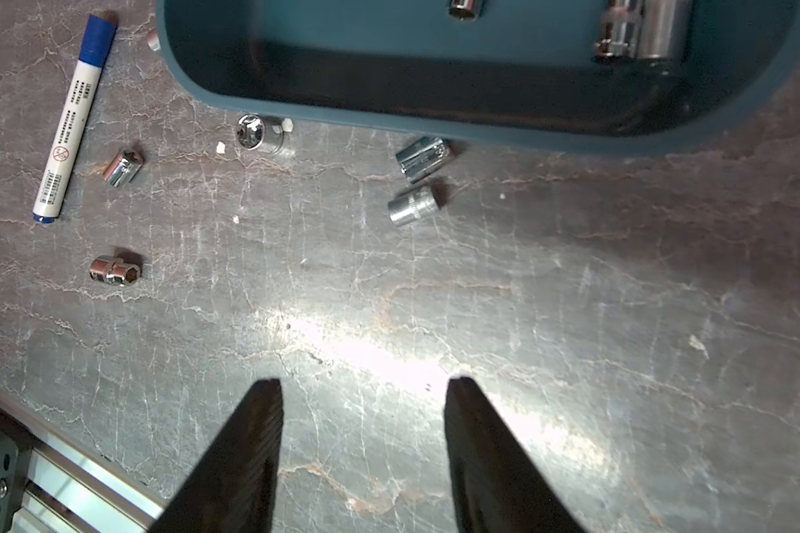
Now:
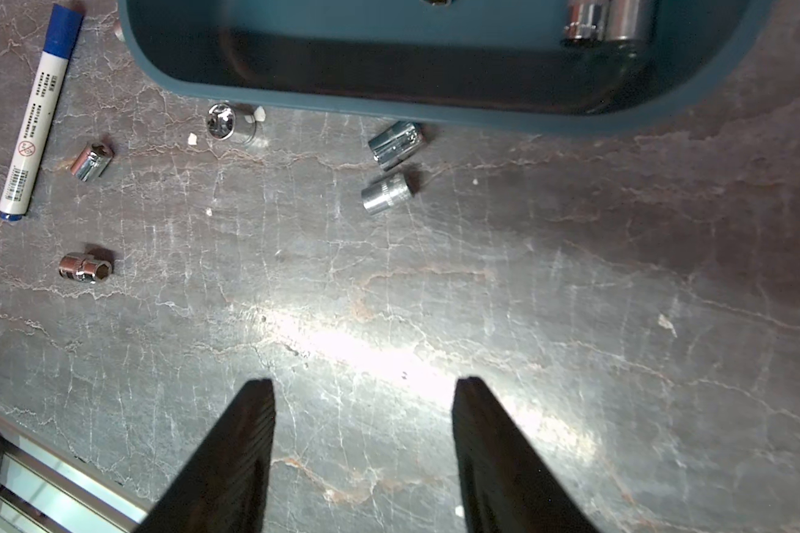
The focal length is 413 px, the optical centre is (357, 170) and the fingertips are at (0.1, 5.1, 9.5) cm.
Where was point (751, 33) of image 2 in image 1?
[795, 53]
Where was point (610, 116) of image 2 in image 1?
[642, 136]
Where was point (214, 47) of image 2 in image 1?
[243, 59]
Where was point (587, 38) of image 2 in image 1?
[618, 55]
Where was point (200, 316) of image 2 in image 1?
[225, 322]
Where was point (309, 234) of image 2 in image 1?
[335, 244]
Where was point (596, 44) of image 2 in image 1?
[628, 62]
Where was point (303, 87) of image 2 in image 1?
[329, 101]
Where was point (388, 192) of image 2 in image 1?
[414, 205]
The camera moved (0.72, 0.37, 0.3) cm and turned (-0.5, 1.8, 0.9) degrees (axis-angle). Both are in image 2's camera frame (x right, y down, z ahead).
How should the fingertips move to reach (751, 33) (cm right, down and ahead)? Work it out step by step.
Match in image 1: (795, 53)
Lens distortion: small, but non-square pixels can throw off triangulation
Depth by eye ≈ 11.6 cm
Right of the camera ≈ 11.1 cm
Down from the camera ≈ -3.6 cm
From the fingertips = (right, down, depth) - fingertips = (11.1, -3.6, 11.6) - (0.1, 5.1, 9.5) = (11.0, -8.7, 2.1) cm
Is that point where the fingertips would close? no
